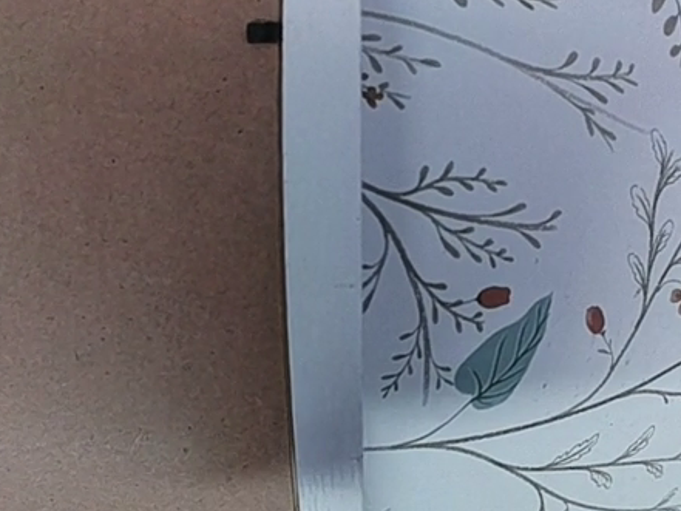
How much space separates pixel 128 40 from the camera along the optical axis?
9.5cm

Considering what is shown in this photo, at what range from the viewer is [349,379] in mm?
108

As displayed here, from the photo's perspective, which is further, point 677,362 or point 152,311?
point 677,362

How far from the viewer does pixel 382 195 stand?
0.116 m

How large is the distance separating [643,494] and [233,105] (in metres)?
0.165

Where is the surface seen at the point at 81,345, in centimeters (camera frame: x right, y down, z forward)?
(-5.7, 1.9, 10.4)

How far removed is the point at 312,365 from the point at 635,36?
0.378ft

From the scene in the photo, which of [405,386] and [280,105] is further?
[405,386]

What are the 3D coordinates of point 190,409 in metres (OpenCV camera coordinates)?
(-0.033, 0.033, 0.109)

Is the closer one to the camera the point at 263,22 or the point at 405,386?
the point at 263,22

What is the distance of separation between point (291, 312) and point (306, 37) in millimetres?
54

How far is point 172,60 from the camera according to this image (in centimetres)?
9.7

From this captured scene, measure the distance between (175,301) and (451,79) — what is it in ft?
0.253

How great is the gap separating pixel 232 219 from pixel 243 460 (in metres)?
0.054

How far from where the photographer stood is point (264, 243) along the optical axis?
0.105 metres

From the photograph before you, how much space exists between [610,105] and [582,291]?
4.8 cm

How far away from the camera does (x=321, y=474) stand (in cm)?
11.2

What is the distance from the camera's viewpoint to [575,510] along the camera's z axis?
137 mm

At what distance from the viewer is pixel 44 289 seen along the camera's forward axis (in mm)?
101

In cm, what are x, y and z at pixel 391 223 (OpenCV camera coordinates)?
(1.1, -0.7, 11.7)

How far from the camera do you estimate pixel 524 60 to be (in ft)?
0.372
